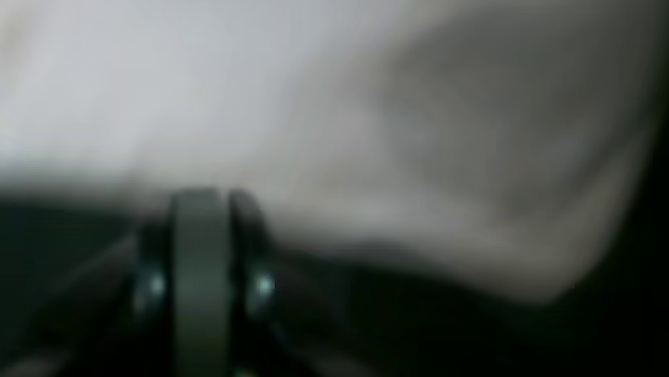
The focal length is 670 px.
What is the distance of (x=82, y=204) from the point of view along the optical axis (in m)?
0.212

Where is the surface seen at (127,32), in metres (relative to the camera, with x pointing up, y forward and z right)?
(0.046, 0.197, -0.062)

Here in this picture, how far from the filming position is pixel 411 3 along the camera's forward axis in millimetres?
178

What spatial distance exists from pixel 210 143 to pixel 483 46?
76mm

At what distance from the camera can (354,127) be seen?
0.610 feet

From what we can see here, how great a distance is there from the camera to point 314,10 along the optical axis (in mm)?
183

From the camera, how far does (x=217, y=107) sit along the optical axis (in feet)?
0.637

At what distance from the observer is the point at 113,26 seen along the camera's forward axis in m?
0.198

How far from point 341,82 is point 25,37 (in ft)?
0.342

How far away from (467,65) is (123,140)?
0.332 feet

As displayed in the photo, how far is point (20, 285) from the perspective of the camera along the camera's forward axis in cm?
22.5

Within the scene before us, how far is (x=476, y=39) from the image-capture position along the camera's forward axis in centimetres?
17.6

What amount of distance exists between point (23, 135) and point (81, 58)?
3.5 cm

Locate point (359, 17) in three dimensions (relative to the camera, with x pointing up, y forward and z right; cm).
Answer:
(4.3, 18.1, 0.5)

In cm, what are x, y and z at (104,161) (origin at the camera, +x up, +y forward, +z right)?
(0.9, 20.7, -7.3)

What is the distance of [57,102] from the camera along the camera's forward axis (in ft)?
0.681
